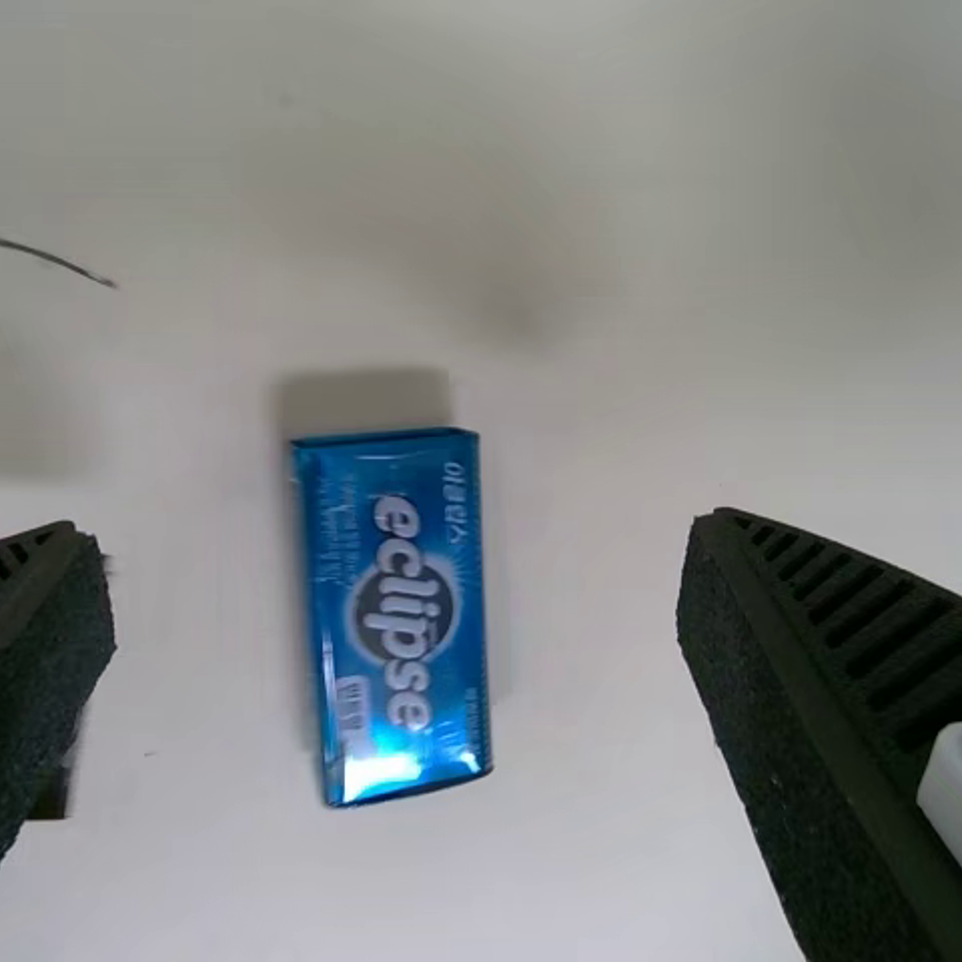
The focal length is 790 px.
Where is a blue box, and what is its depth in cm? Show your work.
Pixel: (389, 500)
Edges: (384, 434), (414, 793)
Size in the image = √((414 − 384)² + (793 − 434)²) = 360 px
Real size ≈ 7.9 cm
Distance = focal length × real size / size in the image = 790 × 7.9 / 360 = 17.3 cm
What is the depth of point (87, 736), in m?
0.168
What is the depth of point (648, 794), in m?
0.220
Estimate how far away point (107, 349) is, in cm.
15.7
